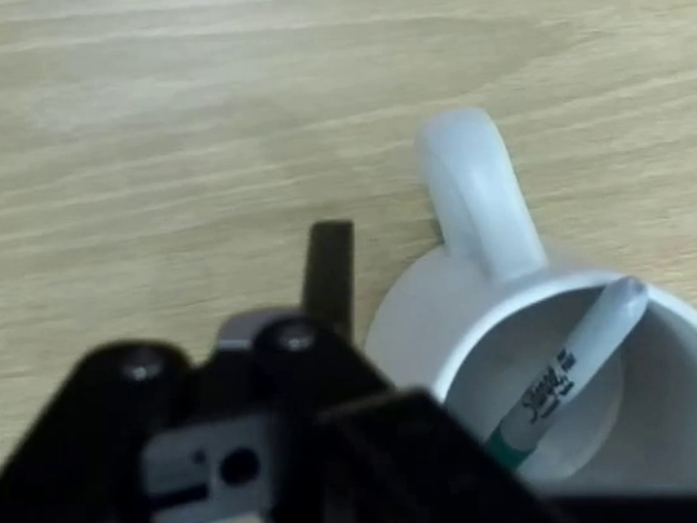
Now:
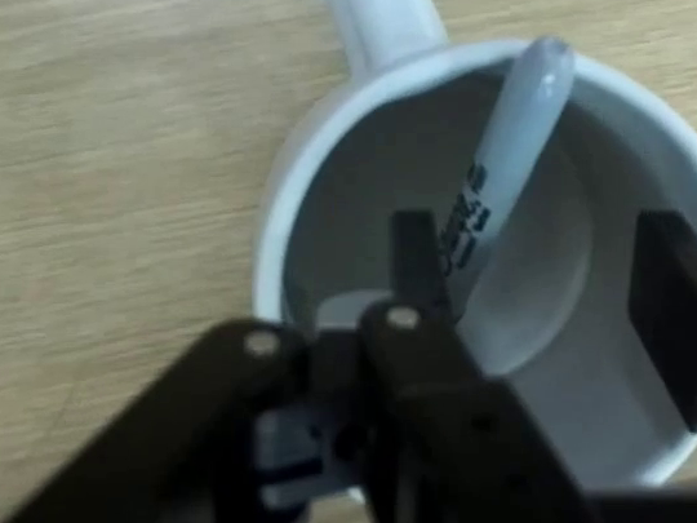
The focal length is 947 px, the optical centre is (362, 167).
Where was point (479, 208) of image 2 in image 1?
[566, 381]
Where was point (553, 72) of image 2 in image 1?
[633, 301]
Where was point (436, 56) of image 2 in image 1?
[549, 281]
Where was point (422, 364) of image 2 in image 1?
on the gripper
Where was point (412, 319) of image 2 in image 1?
on the gripper
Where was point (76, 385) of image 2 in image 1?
hidden
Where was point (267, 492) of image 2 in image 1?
on the gripper
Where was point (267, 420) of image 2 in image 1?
on the gripper
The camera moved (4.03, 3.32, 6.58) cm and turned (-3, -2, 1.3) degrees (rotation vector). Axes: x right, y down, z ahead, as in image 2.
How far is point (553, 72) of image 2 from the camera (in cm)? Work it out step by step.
In image 1: (633, 301)
Lens distortion: small
Without the rotation = (633, 301) rotated by (3, 2, -1.3) degrees = (670, 245)
Shift in y = 245 - 72 = 173 px
Pixels from centre = 245 - 167 = 78 px
Depth = (focal length · move down - pixels from centre · move ahead) / shift = (947 · 3.32 - 78 · 6.58) / 173 = (3144.04 - 513.24) / 173 = 2630.8 / 173 = 15.2 cm
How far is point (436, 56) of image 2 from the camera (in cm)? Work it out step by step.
In image 1: (549, 281)
Lens distortion: small
Without the rotation = (549, 281) rotated by (3, 2, -1.3) degrees = (585, 227)
Shift in y = 227 - 56 = 171 px
Pixels from centre = 227 - 167 = 60 px
Depth = (focal length · move down - pixels from centre · move ahead) / shift = (947 · 3.32 - 60 · 6.58) / 171 = (3144.04 - 394.8) / 171 = 2749.24 / 171 = 16.1 cm
